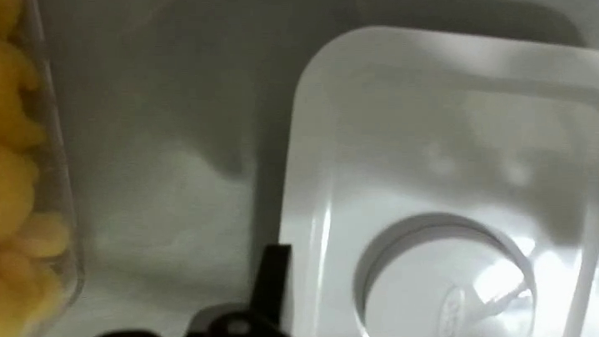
please estimate depth for the spot at pixel (589, 240)
Report lengths in cm.
19.4
From the camera, how far is the spot at pixel (534, 263) (cm)?
19.8
Now find how far the spot at pixel (589, 240) is from the spot at pixel (80, 138). Report lengths in cm.
17.5
What distance is the spot at pixel (193, 62) from the camera at (cm)?
20.6
What's the distance between the spot at pixel (193, 62) and the spot at pixel (299, 320) (cm)?
9.2
How far is the spot at pixel (299, 320) from where the picture was taken (cm)?
20.0
